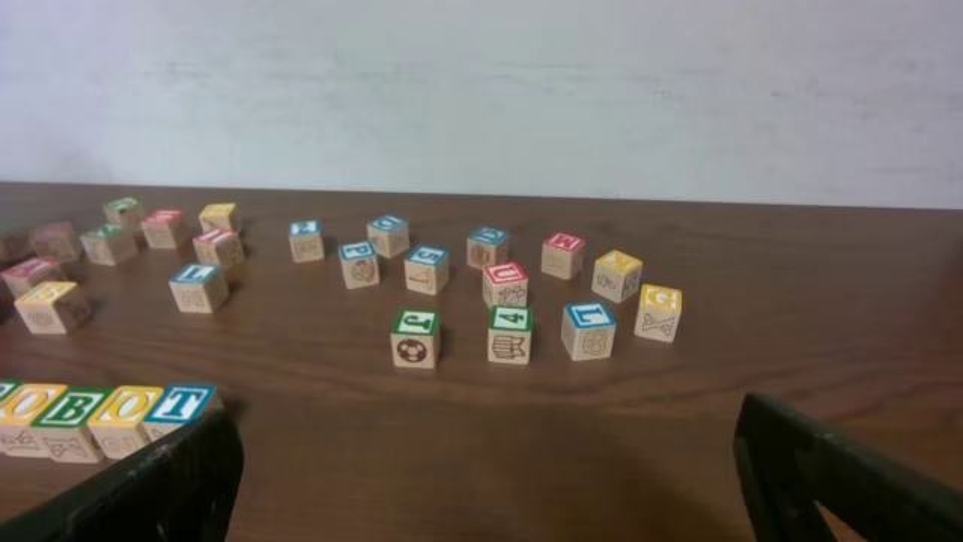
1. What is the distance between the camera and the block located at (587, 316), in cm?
35.6 cm
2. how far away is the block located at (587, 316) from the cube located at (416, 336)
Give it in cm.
12.4 cm
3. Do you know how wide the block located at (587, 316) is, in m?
0.038 m
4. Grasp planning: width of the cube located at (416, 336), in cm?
3.4 cm
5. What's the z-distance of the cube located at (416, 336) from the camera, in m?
0.339 m
